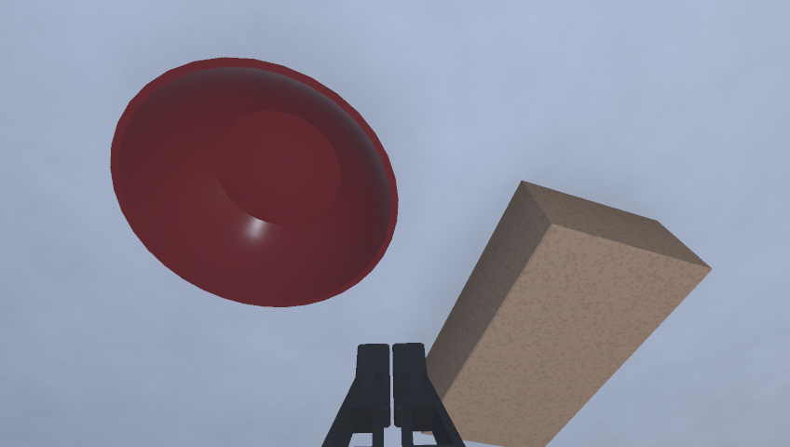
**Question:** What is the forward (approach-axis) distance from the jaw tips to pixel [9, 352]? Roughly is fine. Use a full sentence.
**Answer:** The forward distance from the fingertips along the gripper's pointing direction to pixel [9, 352] is 93 millimetres.

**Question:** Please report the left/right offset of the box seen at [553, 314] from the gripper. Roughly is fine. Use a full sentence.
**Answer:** Compared with the fingertips, the box seen at [553, 314] sits off to the side by 79 millimetres to the right.

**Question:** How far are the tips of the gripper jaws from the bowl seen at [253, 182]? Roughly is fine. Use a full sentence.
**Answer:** The bowl seen at [253, 182] is located 114 millimetres from the end effector's fingertips.

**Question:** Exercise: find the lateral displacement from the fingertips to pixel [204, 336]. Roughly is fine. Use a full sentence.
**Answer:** Taken left-right from the claw, pixel [204, 336] is located 120 millimetres to the left.

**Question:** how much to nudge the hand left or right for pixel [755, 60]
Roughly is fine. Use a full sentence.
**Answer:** Taken left-right from the claw, pixel [755, 60] is located 161 millimetres to the right.

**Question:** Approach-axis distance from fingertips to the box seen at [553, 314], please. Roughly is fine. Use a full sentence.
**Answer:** The axial distance from the jaws to the box seen at [553, 314] is 51 millimetres.

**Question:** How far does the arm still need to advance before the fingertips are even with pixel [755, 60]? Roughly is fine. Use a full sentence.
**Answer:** Pixel [755, 60] lies ahead of the gripper tips, along the gripper axis, by 96 millimetres.

